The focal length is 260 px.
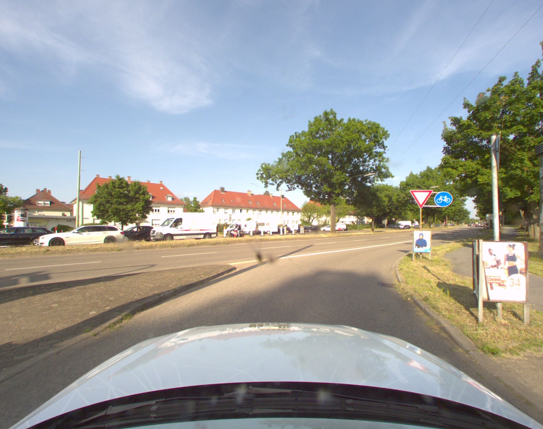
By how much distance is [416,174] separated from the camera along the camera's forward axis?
63251 millimetres

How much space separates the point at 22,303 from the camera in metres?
4.59

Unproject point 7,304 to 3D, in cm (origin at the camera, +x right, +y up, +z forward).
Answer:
(-486, -163, 457)

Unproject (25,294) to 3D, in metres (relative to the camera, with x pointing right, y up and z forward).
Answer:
(-5.09, -1.64, 5.14)

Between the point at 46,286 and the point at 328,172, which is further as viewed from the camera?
the point at 328,172

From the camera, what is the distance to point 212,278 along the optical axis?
7.14 meters

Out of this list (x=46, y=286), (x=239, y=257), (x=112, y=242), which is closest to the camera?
(x=46, y=286)

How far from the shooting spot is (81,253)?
12785 millimetres

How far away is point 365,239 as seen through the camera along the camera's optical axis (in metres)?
27.5

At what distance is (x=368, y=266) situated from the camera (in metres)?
10.0

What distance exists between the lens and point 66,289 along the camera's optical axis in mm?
5686

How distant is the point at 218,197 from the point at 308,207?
24.3 m

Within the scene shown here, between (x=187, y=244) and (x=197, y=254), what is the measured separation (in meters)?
4.12

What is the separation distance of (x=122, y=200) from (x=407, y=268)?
4016 centimetres

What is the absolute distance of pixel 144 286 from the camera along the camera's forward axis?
5832 millimetres

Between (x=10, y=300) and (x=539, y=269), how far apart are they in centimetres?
1369

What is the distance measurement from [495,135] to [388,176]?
2912 cm

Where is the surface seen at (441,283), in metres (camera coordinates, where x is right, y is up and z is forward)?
(4.32, -1.73, 6.57)

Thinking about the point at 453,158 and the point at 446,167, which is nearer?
the point at 446,167

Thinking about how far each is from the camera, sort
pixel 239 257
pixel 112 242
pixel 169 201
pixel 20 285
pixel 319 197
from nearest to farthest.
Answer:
pixel 20 285 < pixel 239 257 < pixel 112 242 < pixel 319 197 < pixel 169 201

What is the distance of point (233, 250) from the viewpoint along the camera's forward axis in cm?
1495

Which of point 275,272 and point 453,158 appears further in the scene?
point 453,158

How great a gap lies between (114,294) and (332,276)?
5.78 meters
